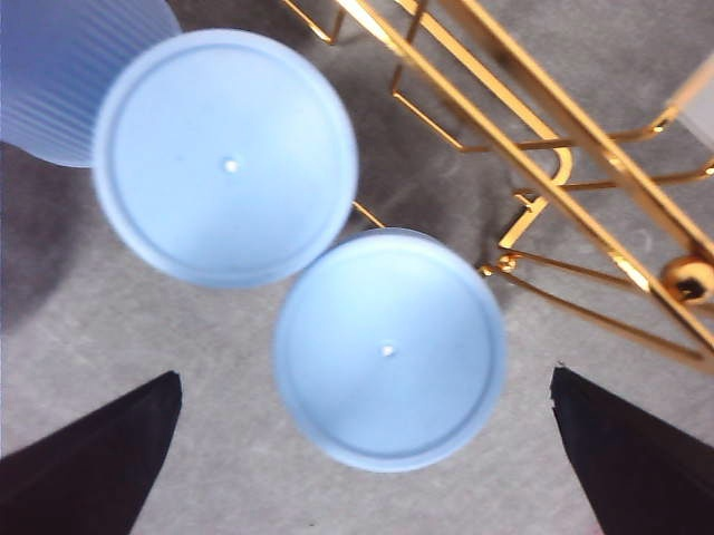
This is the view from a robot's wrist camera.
[INFO] the surface at x=169, y=294 to the surface at x=431, y=49 straight line (mm): 179
[INFO] depth reading for the surface at x=431, y=49 (mm): 246
[INFO] 3D dist the surface at x=628, y=465 to the surface at x=58, y=499 (mm): 98
[INFO] farther item, the surface at x=330, y=389 vs the surface at x=169, y=294: surface at x=169, y=294
[INFO] the surface at x=88, y=181 distance from lens (mm): 247
[INFO] the surface at x=330, y=389–the surface at x=88, y=181 distance (mm): 194
